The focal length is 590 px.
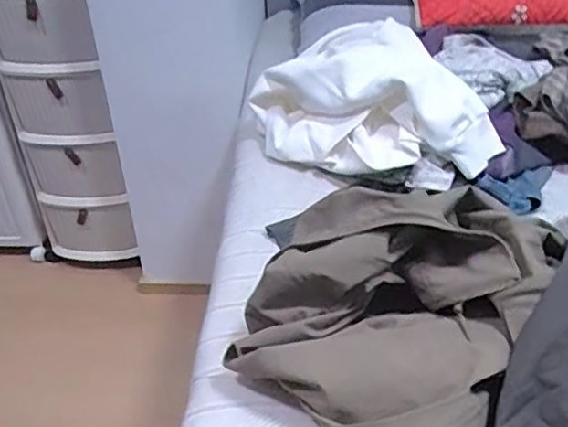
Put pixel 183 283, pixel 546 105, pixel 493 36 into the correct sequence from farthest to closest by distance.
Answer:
pixel 183 283, pixel 493 36, pixel 546 105

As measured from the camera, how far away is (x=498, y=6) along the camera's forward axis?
51.94 inches

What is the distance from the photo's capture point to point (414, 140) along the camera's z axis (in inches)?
37.00

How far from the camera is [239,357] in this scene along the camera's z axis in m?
0.63

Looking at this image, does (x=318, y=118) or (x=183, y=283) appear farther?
(x=183, y=283)

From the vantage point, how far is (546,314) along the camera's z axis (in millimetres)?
560

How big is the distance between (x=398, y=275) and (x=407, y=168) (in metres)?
0.35

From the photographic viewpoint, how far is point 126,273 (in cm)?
176.5

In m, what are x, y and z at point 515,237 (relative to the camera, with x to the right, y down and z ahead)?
(0.246, 0.025, 0.626)

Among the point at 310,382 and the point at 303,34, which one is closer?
the point at 310,382

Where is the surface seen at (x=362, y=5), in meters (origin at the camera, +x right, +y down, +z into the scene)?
(0.196, -0.519, 1.477)

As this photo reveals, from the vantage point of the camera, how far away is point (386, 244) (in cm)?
62.0

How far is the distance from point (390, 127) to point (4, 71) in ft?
3.41

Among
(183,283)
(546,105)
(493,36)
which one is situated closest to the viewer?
(546,105)

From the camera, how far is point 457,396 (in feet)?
1.76

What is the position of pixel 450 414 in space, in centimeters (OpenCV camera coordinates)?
(14.9, 17.9, 52.5)

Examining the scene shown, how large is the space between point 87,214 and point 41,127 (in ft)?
0.91

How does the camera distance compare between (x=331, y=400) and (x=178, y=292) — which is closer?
(x=331, y=400)

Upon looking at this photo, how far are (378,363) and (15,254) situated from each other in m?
1.65

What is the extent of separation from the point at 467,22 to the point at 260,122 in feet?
1.83

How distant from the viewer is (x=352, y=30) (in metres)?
1.06

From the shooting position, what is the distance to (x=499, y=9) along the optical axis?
1320mm

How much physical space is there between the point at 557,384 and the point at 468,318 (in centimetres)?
10.3
